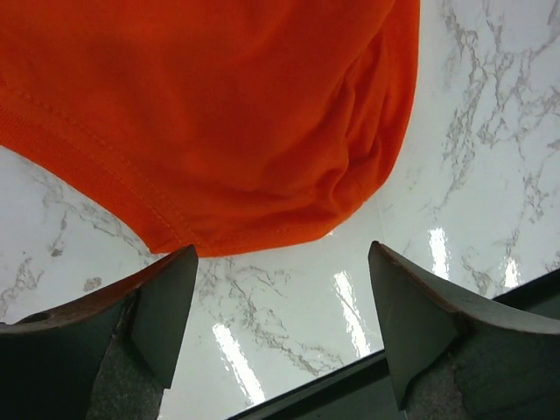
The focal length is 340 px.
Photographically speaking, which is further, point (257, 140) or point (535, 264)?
point (535, 264)

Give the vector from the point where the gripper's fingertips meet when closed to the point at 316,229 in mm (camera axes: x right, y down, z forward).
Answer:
(19, -9, 41)

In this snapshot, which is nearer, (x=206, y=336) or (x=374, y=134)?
(x=374, y=134)

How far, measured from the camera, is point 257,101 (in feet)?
0.53

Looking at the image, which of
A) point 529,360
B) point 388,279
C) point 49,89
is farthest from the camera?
point 49,89

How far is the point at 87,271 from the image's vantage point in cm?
17.9

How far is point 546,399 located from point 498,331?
0.01 meters

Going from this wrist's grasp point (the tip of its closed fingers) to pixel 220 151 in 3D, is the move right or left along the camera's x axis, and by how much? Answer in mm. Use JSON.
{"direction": "left", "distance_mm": 30}

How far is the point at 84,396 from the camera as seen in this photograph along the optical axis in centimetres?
6.8

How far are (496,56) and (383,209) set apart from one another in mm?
108

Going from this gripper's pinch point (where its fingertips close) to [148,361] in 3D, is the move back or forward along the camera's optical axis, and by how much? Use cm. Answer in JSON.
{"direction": "back", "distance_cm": 5.2}

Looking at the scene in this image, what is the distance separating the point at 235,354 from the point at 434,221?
0.16 metres

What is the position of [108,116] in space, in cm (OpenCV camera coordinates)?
(-7.9, -4.3, 15.3)

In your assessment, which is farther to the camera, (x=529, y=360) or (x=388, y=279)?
(x=388, y=279)

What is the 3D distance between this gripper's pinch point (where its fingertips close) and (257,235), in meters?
0.04

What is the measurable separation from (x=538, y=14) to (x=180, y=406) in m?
0.33

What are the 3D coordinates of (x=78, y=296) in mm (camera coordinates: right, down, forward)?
(-111, 46, 183)

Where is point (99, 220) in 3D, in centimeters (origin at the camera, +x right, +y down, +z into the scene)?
(-9.4, 0.5, 17.2)

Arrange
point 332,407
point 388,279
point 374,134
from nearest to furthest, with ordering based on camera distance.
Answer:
point 388,279 < point 374,134 < point 332,407

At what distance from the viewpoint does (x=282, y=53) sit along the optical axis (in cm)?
15.6

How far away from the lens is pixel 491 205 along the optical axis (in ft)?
0.77

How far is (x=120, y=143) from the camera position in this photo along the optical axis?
15.8 cm

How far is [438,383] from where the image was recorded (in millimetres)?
82

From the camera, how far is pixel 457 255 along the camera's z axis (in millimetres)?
243

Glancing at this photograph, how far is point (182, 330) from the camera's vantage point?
129 mm

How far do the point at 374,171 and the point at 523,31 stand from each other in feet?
0.39

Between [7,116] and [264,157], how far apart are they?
0.363 ft
